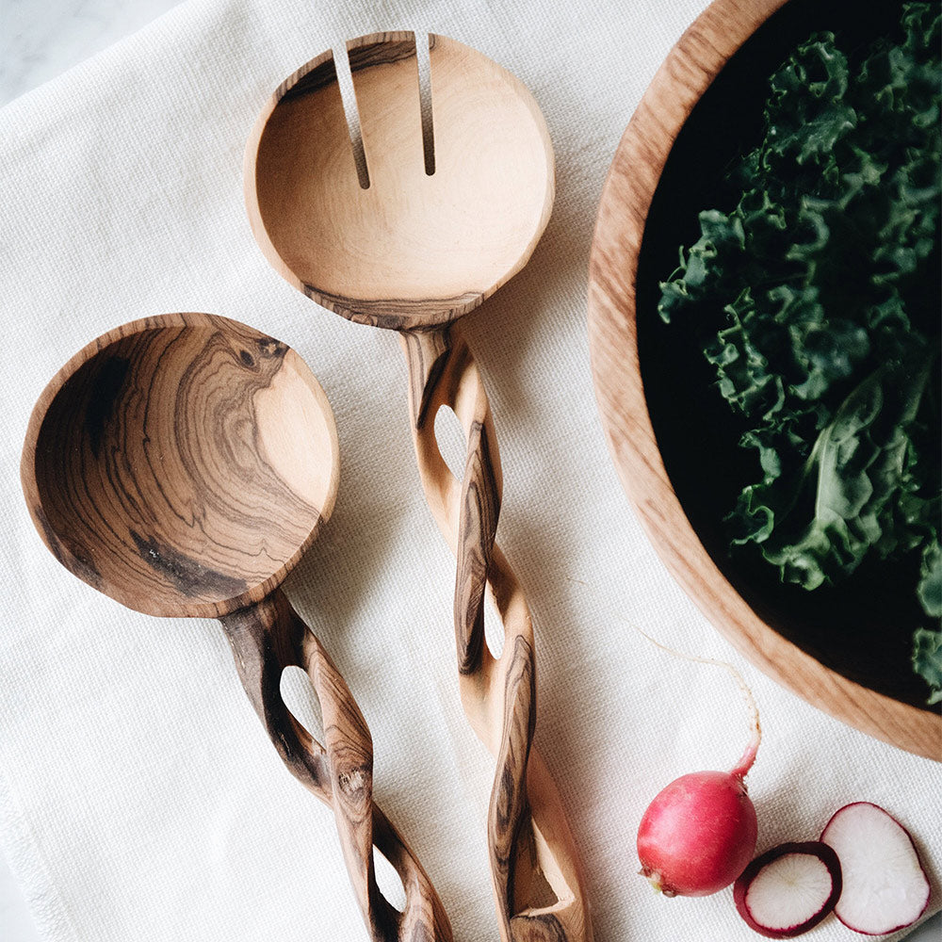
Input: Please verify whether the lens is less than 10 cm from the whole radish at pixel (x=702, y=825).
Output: No.
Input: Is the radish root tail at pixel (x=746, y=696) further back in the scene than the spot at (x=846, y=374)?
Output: Yes.
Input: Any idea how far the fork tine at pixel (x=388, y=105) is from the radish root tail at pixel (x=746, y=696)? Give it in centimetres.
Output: Approx. 15.2 cm.
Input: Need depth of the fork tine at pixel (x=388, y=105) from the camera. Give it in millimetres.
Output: Approx. 292 mm.
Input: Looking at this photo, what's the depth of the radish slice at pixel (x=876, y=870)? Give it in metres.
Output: Approx. 0.290 m.
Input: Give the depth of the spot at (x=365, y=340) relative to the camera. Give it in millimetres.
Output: Approx. 302 mm.
